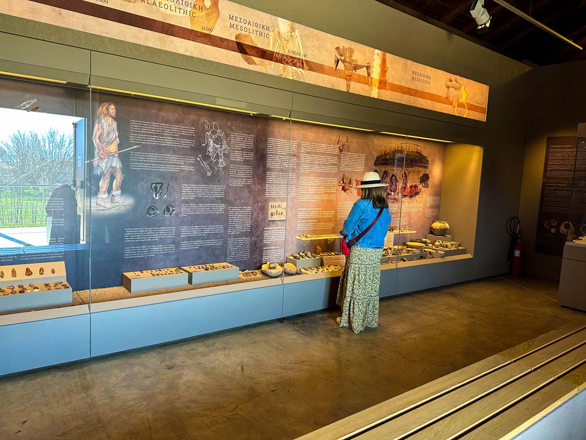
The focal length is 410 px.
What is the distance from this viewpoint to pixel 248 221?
227 inches

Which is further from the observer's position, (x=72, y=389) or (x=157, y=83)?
(x=157, y=83)

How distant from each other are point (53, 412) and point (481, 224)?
8.23m

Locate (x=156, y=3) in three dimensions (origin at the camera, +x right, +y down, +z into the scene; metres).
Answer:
(-1.45, -2.28, 4.32)

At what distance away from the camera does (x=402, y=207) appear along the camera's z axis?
7613 millimetres

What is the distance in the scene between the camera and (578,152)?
7.25 m

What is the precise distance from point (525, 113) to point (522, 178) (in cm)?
150

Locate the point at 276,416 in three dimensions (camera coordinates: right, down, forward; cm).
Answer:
(-14, 165, 342)

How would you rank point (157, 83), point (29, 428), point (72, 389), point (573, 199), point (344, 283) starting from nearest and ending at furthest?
point (29, 428) < point (72, 389) < point (157, 83) < point (344, 283) < point (573, 199)

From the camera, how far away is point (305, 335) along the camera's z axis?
17.2 ft

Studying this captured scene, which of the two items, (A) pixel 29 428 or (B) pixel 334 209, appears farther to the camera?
(B) pixel 334 209

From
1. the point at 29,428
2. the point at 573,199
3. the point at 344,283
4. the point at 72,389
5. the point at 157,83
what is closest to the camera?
the point at 29,428

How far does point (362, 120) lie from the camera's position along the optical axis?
6.39 meters

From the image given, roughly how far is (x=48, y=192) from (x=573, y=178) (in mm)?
8271

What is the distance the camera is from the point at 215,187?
535 cm

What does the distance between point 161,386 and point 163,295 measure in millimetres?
1167

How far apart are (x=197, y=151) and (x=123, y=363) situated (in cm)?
257

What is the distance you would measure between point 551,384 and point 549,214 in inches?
337

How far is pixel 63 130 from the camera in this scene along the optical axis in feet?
13.4

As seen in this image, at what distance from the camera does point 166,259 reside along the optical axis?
5098 mm

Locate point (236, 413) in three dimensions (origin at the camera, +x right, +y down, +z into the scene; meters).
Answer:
(-0.48, 1.63, 3.45)

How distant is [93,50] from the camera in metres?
3.97

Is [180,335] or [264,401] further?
[180,335]
